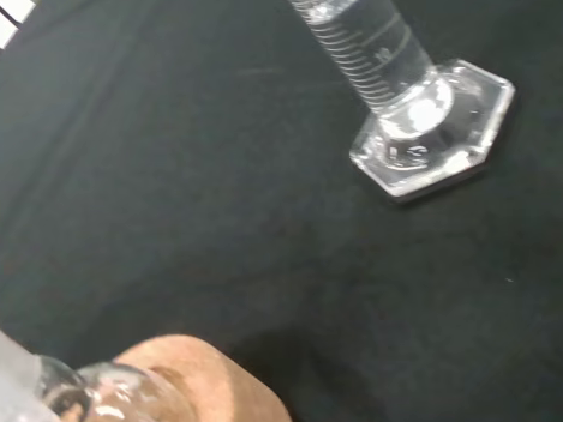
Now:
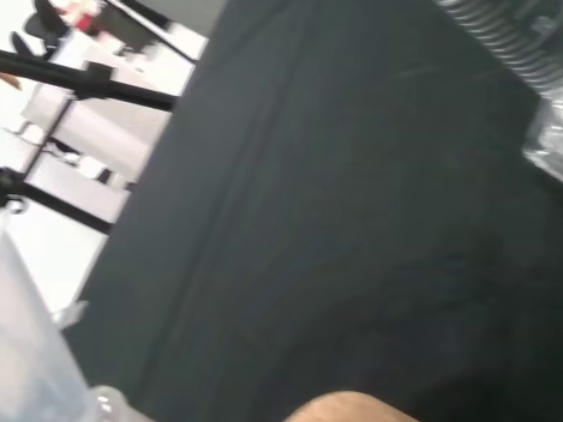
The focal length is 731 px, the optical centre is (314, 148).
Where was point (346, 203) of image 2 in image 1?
[182, 179]
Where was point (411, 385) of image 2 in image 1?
[228, 337]
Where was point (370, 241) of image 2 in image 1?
[203, 215]
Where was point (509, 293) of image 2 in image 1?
[322, 266]
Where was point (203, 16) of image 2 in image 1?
out of view
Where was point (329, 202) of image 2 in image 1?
[165, 176]
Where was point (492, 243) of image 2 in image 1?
[313, 226]
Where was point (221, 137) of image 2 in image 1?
[51, 99]
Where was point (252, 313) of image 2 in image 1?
[74, 271]
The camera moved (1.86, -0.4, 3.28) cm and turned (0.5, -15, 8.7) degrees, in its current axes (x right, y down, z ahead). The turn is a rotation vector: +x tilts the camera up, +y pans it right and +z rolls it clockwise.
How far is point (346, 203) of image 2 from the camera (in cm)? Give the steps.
In image 1: (182, 179)
Lens distortion: small
Without the rotation = (182, 179) rotated by (-0.5, 15, -8.7) degrees = (381, 190)
Parallax in x = 381 − 346 = 35 px
Pixels from centre = 381 − 314 = 67 px
Depth = (focal length × move right − pixels from centre × move ahead) / parallax = (731 × 1.86 − 67 × 3.28) / 35 = (1359.66 − 219.76) / 35 = 1139.9 / 35 = 32.6 cm
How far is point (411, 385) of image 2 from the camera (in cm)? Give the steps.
In image 1: (228, 337)
Lens distortion: small
Without the rotation = (228, 337) rotated by (-0.5, 15, -8.7) degrees = (450, 342)
Parallax in y = 342 − 385 = -43 px
Pixels from centre = 342 − 148 = 194 px
Depth = (focal length × move down − pixels from centre × move ahead) / parallax = (731 × (-0.4) − 194 × 3.28) / (-43) = (-292.4 − 636.32) / (-43) = -928.72 / (-43) = 21.6 cm
